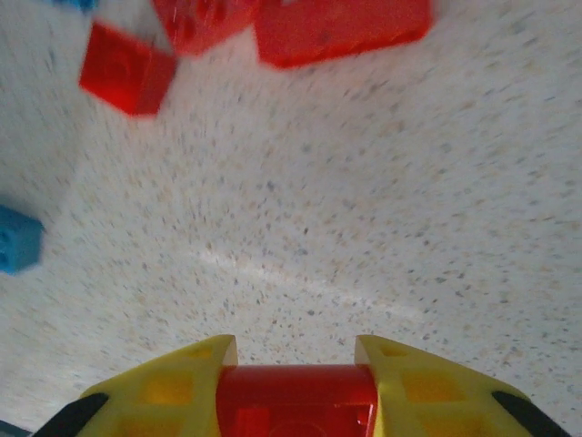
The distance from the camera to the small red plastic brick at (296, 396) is 7 cm.
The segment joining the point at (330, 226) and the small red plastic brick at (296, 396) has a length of 12 cm.
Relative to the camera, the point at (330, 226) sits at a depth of 18 cm.
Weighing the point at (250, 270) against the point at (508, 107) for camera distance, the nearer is the point at (508, 107).
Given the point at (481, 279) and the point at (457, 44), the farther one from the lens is the point at (481, 279).
